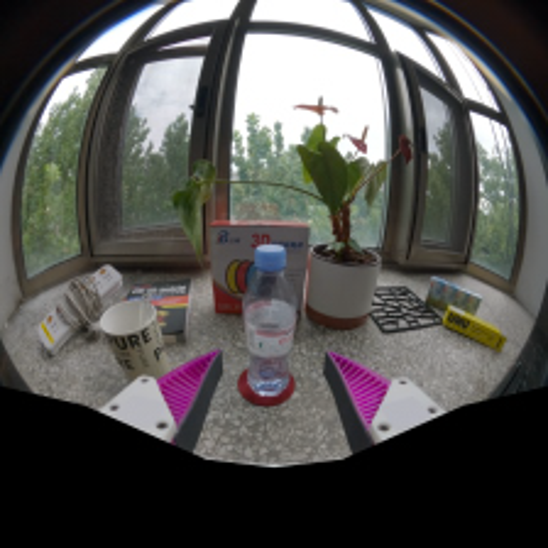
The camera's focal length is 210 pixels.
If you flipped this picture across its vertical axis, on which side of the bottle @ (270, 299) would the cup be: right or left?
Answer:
right
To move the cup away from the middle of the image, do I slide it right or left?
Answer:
left
